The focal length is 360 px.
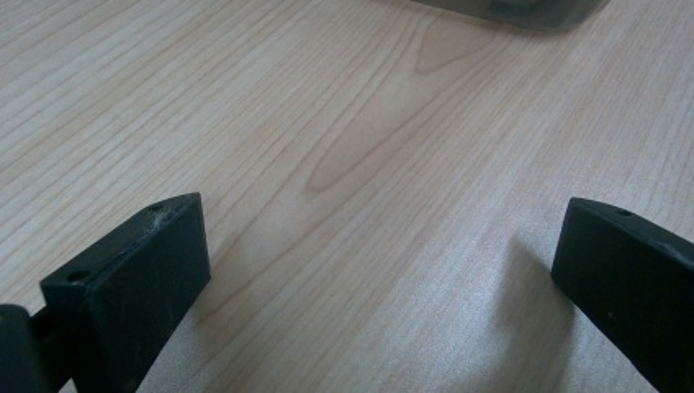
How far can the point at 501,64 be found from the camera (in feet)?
0.425

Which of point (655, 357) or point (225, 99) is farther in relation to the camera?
point (225, 99)

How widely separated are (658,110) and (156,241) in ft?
0.517

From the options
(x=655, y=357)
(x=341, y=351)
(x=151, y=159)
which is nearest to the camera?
(x=655, y=357)

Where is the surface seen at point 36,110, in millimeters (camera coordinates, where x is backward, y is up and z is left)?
(-118, 29, 104)

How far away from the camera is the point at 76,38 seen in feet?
0.435

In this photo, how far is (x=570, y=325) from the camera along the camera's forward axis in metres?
0.091

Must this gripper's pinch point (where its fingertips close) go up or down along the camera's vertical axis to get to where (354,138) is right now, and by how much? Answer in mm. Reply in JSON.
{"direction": "up", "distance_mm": 26}

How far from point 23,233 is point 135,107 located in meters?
0.049

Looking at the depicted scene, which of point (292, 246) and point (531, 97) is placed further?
point (531, 97)

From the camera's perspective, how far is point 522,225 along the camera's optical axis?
103mm

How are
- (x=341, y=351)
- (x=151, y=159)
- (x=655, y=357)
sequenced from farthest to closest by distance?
(x=151, y=159) → (x=341, y=351) → (x=655, y=357)

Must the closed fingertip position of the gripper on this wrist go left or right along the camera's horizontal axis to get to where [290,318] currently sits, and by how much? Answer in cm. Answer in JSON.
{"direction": "left", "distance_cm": 2.4}

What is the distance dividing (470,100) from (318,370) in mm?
97

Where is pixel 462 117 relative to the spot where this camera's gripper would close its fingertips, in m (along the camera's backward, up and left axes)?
(-0.006, 0.034, -0.029)

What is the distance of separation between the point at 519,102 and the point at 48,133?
0.157m

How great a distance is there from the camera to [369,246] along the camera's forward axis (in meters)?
0.100

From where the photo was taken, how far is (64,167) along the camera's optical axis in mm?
109

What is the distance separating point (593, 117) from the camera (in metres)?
0.120

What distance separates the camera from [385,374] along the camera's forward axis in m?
0.086

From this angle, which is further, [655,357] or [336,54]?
[336,54]

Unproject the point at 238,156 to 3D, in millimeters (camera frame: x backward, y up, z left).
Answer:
(-112, 13, 34)

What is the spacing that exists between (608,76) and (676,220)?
5.6 centimetres

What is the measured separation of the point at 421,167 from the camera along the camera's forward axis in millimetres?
111

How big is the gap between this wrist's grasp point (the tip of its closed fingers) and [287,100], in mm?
51

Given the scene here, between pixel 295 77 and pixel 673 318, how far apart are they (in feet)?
0.383

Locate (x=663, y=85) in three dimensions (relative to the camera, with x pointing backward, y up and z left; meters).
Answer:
(-0.126, 0.040, -0.113)
